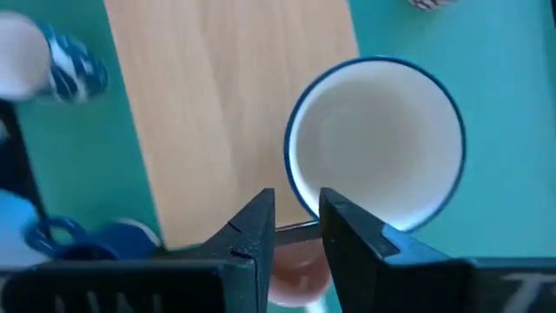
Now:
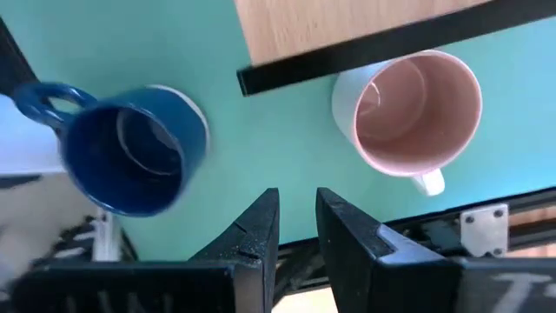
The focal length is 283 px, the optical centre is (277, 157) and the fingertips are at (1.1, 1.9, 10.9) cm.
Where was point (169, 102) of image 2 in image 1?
[131, 237]
